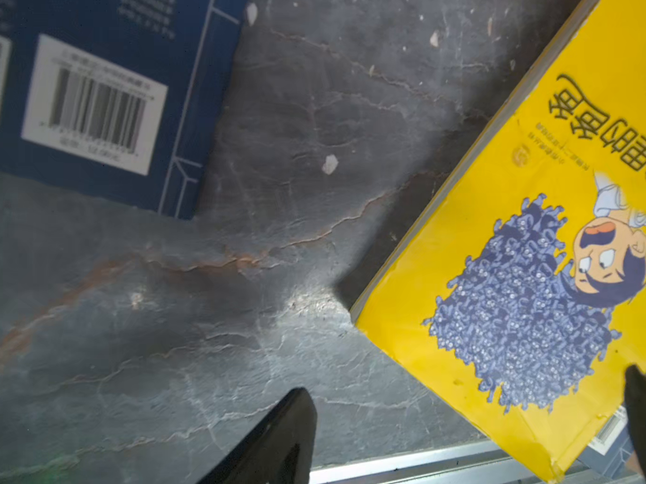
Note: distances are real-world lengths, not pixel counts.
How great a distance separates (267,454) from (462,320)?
0.100 m

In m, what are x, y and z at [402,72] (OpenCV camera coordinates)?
(0.032, -0.064, 0.124)

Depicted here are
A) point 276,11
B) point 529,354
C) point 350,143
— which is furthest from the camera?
point 529,354

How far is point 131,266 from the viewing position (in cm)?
11.7

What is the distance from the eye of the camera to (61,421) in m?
0.122

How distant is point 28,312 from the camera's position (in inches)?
4.31

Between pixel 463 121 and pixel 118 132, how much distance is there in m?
0.133

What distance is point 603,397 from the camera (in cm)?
16.3

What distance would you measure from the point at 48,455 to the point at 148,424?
0.101 feet

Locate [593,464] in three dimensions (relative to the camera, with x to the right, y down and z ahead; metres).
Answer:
(0.162, 0.125, 0.177)

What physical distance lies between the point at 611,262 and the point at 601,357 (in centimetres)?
5.0

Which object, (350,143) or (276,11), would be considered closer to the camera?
(276,11)

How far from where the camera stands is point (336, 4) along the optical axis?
0.111 meters

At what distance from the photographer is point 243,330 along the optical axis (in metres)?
0.137

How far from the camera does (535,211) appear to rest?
0.438 ft

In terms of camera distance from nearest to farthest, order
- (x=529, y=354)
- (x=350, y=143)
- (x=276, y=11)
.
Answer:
(x=276, y=11)
(x=350, y=143)
(x=529, y=354)

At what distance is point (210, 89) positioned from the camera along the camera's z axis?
10.5cm

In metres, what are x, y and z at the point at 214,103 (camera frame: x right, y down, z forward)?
(-0.035, -0.043, 0.107)

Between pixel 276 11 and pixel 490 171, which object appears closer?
pixel 276 11

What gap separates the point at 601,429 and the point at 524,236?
0.421ft

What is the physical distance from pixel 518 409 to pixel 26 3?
0.234 meters

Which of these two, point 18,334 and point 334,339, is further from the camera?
point 334,339

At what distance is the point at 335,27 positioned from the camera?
0.113 metres
